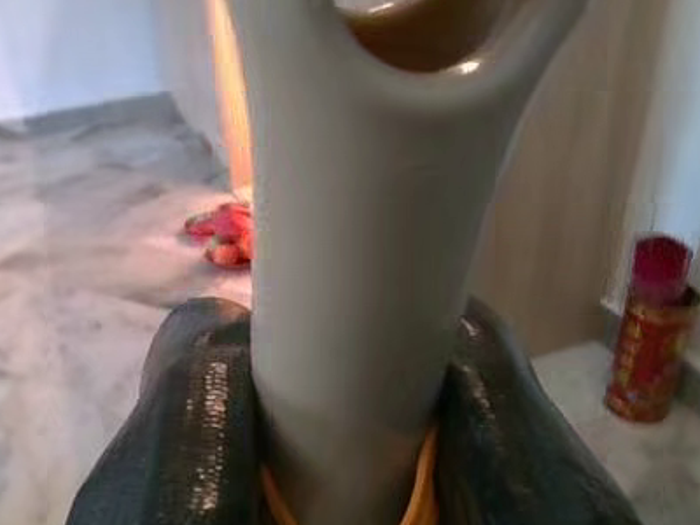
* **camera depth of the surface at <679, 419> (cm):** 119.3
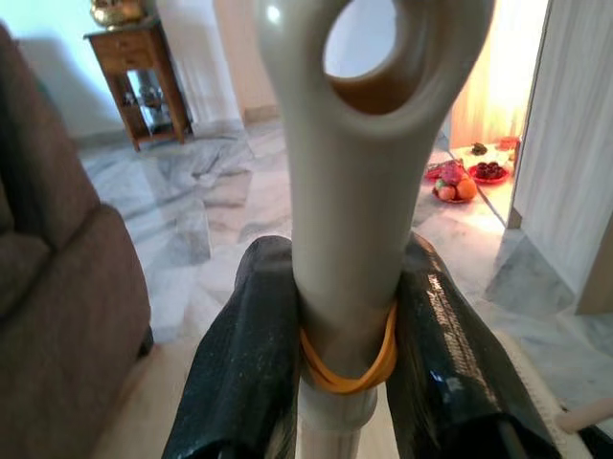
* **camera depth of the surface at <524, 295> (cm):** 103.6
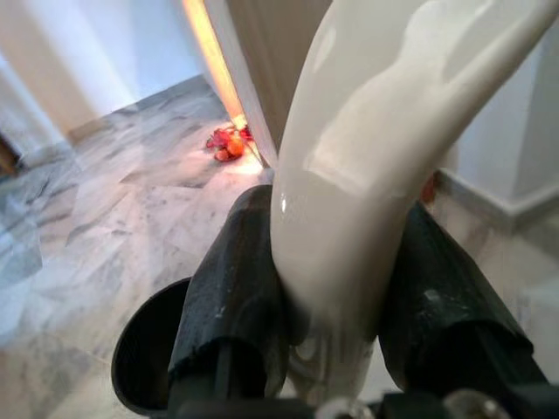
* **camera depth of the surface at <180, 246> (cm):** 127.7
